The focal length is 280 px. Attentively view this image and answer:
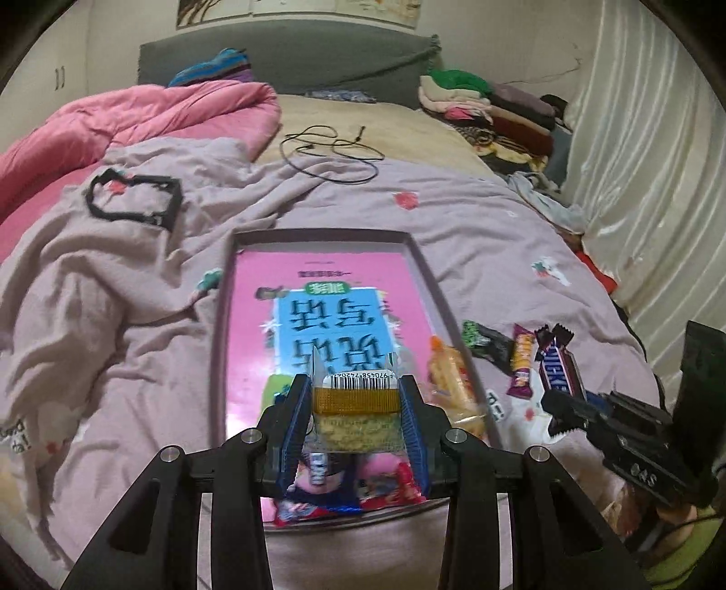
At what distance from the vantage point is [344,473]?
15.6 cm

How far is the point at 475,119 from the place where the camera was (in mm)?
1247

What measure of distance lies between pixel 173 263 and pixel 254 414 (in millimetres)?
198

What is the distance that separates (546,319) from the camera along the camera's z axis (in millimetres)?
313

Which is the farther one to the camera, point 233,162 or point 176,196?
point 233,162

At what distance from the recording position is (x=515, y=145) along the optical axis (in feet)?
4.372

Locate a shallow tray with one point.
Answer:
(424,259)

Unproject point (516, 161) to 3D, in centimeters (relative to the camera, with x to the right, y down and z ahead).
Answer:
(98.4, -92.1, 134.9)

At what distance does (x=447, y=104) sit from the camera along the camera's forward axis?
1273 mm

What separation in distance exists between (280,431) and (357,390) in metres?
0.034

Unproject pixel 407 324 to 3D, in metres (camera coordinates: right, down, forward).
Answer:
(0.054, 0.015, 0.295)

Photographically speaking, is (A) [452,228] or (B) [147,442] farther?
(A) [452,228]

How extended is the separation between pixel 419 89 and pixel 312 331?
2.045m

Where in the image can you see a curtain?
(645, 173)

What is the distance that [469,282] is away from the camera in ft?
1.185

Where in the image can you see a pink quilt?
[150,118]

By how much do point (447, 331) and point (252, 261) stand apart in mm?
232

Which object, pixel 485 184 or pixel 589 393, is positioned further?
pixel 485 184

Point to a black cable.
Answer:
(331, 154)

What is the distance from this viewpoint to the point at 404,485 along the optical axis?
0.173 m

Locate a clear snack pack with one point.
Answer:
(356, 411)

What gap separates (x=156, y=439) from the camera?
17.7 centimetres
